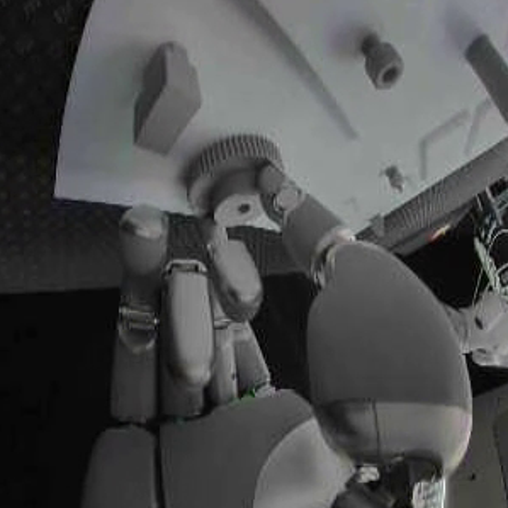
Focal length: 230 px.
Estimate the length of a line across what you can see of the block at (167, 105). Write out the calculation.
Actual size ≈ 3.1 cm
Edge pixels: (155, 153), (183, 46)
Size in pixels = sqrt((183 - 155)^2 + (153 - 46)^2) = 111 px
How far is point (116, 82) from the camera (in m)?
0.06
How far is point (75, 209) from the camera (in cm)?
10.7
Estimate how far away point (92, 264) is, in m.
0.16
